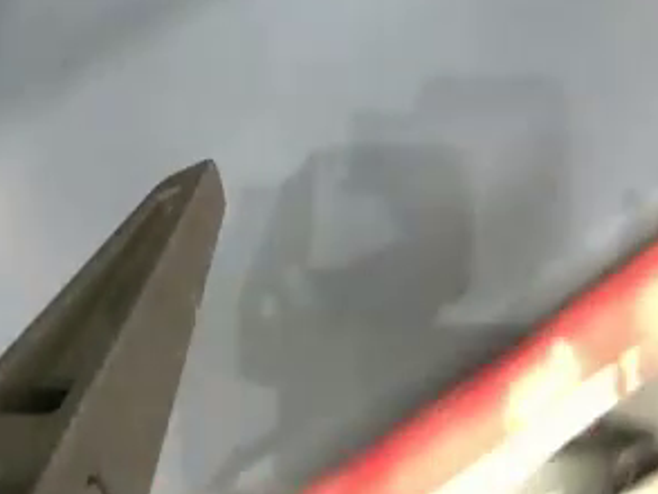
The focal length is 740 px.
How far away does pixel column 12, row 138 sit from the point where this was shot? Tell me briefly.
Answer:
Close to 23.5 cm.
How far away does pixel column 304, row 171 sit from the point where this was shot? Tell me briefly.
Answer:
Close to 21.3 cm.
How far away does pixel column 470, row 165 sit from the point where this was shot? Tell me briefly.
Answer:
Close to 20.4 cm.
How far away does pixel column 506, row 102 sit from the point where this was shot? Tell me briefly.
Answer:
Close to 20.8 cm.
How far away does pixel column 407, row 418 sit from the point where this was shot? Tell me briefly.
Answer:
Close to 18.8 cm.
How far away does pixel column 522, row 187 sit from the point where this was shot? Tell me briefly.
Answer:
Close to 19.9 cm.
Quick one: depth of pixel column 297, row 335? Tell me briefly.
Answer:
The camera is 19.9 cm from pixel column 297, row 335.
In three-dimensional space, how far apart are pixel column 522, row 187 and pixel column 304, row 171? Tell me briefly.
Answer:
Around 6.2 cm, point to point.
